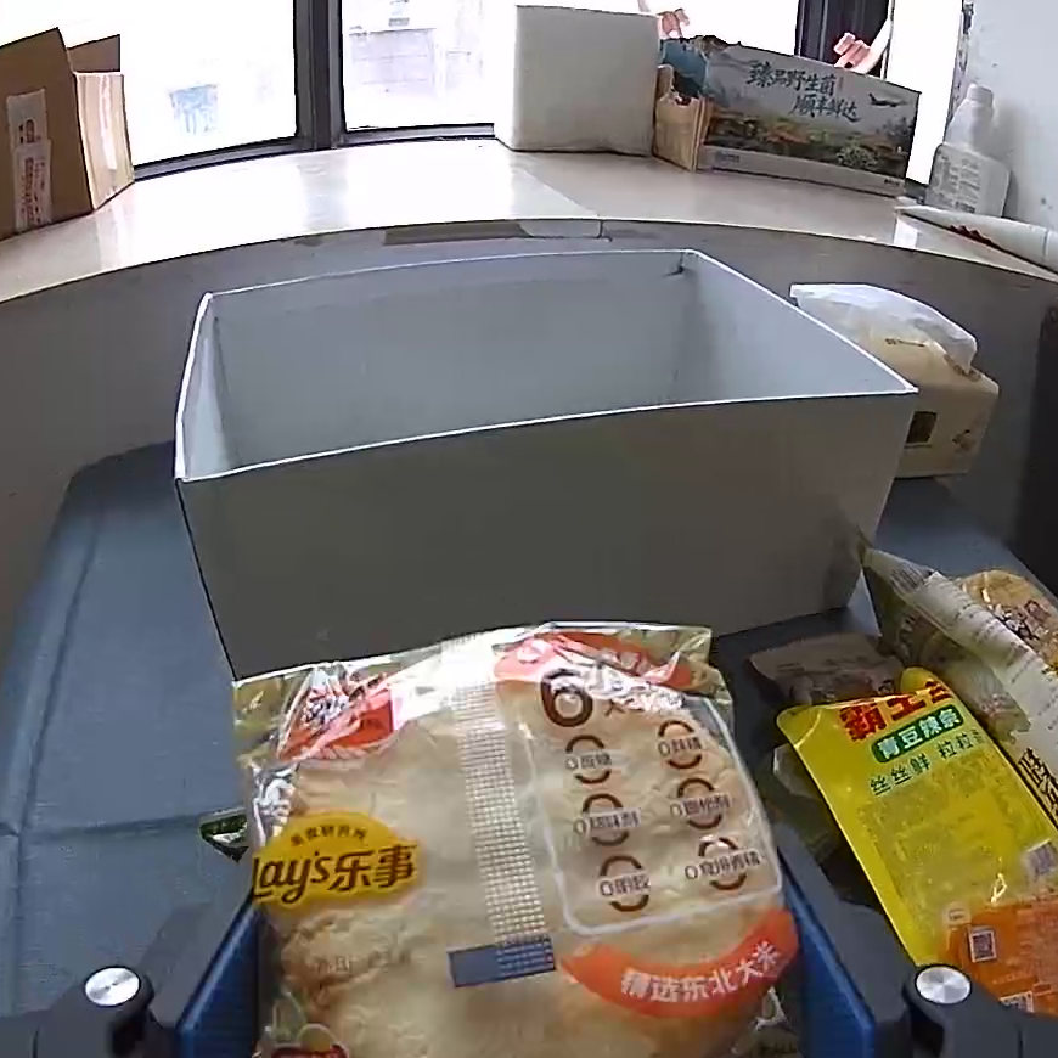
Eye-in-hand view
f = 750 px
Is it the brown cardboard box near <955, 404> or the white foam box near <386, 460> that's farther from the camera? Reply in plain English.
Ranking the brown cardboard box near <955, 404> and the white foam box near <386, 460> by depth, the farther comes out as the brown cardboard box.
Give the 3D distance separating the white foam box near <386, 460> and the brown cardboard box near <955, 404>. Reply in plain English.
The estimated distance from the brown cardboard box near <955, 404> to the white foam box near <386, 460> is 15.3 in.
